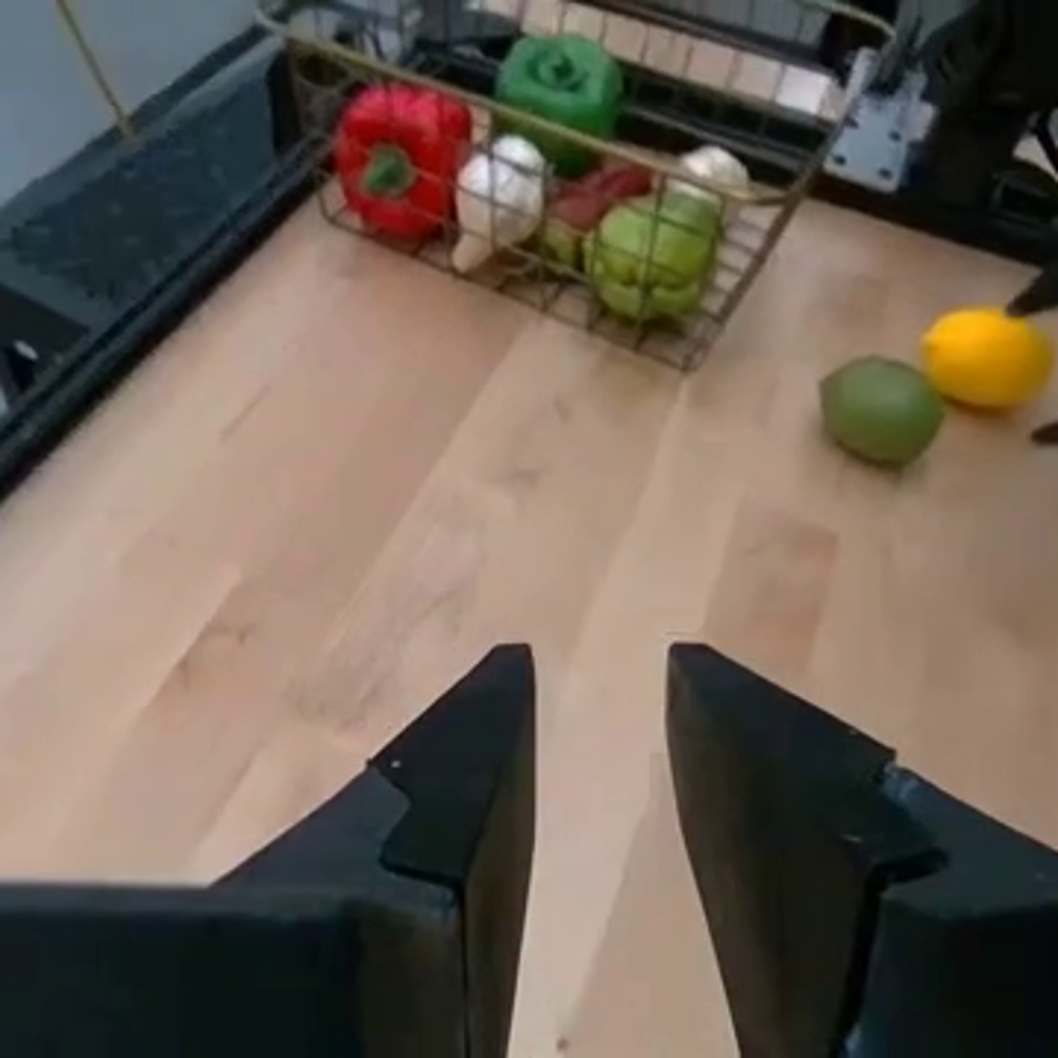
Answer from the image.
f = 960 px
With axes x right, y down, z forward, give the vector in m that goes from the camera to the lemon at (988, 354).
(0.247, -0.097, 0.495)
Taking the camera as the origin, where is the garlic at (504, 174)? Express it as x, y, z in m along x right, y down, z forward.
(-0.007, -0.198, 0.518)
